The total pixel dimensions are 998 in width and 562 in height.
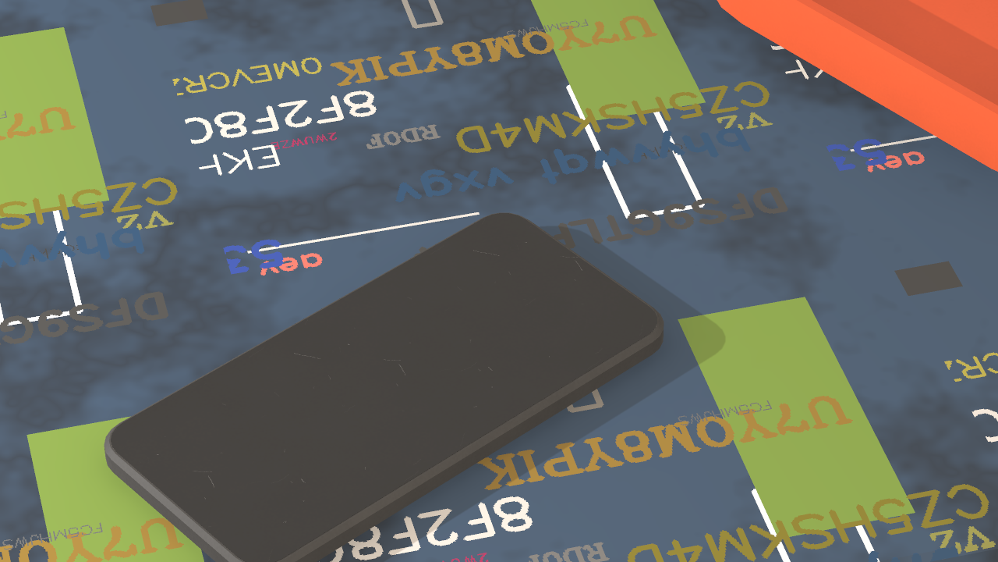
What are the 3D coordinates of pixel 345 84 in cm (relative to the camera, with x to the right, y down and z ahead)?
(-5.1, -6.5, 104.5)

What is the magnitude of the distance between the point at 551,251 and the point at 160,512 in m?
0.15

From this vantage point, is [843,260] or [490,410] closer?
[490,410]

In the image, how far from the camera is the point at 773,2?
3.450 feet

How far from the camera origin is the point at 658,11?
3.527 feet

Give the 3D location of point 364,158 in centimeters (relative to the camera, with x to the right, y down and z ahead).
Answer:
(-4.3, -3.9, 101.4)

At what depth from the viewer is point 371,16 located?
1.07 meters

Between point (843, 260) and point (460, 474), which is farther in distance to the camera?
point (843, 260)

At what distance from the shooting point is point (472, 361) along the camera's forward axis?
92.8 cm

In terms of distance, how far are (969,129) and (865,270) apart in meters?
0.07

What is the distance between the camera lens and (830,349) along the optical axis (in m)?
0.94

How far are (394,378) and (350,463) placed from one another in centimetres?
3.7

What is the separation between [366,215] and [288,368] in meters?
0.08

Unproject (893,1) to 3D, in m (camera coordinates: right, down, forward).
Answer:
(0.134, -0.095, 1.074)

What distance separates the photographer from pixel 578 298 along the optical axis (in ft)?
3.11

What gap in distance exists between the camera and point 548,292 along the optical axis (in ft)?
3.12

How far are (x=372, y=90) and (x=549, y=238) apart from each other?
10.5cm

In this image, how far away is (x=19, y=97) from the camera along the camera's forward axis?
1.04 metres

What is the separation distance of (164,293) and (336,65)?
0.412 feet

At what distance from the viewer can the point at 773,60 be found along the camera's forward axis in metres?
1.05
